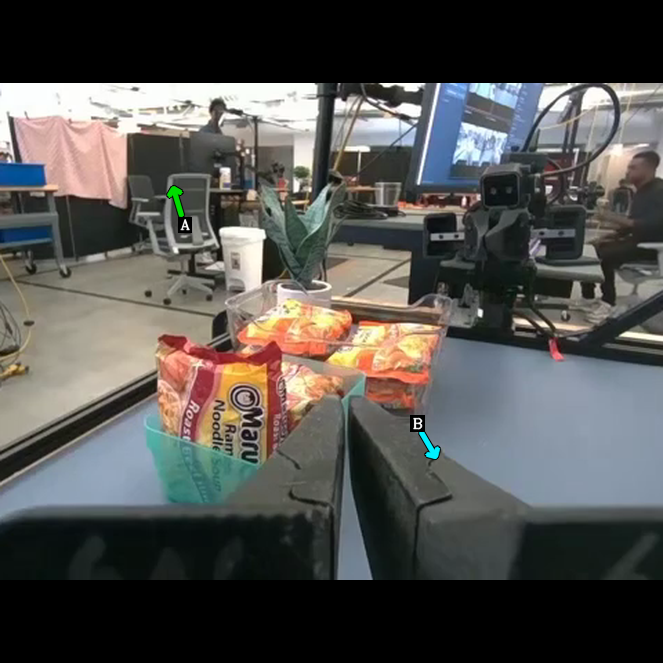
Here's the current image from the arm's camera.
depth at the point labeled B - 74 mm.
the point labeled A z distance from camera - 3567 mm.
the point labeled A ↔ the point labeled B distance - 3912 mm.
